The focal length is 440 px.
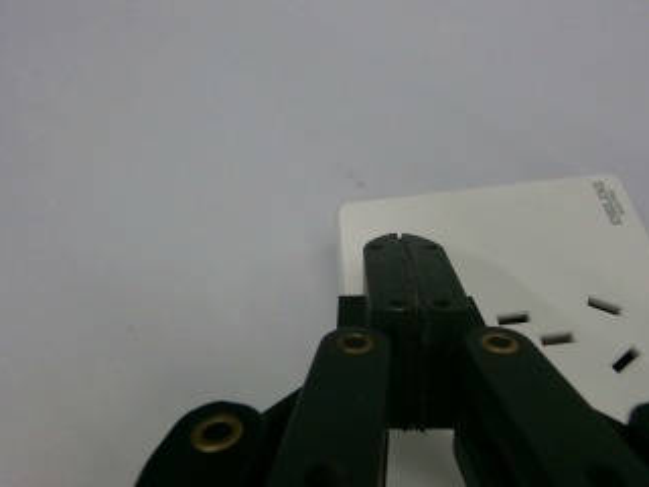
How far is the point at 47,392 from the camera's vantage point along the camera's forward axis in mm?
140

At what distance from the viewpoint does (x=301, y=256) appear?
0.152 metres

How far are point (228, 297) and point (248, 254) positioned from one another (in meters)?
0.017

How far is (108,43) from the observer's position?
234 mm

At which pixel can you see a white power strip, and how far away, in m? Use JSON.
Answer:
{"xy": [528, 264], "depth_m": 0.112}

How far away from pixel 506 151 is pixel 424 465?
0.119 meters

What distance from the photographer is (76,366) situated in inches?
5.63

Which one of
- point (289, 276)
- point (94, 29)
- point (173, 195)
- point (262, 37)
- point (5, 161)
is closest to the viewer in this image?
point (289, 276)

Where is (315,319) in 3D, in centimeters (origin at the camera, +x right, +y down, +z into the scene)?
(-0.3, 2.4, 13.9)

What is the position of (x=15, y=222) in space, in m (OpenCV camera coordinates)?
(-0.118, -0.008, 0.178)

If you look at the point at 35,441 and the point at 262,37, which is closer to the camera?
the point at 35,441

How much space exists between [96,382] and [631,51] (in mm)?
245

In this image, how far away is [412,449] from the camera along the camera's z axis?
0.316ft

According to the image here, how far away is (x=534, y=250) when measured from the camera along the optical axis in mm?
114

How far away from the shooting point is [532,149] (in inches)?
6.41

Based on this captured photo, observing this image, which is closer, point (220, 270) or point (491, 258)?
point (491, 258)

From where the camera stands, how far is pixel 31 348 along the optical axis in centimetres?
14.9
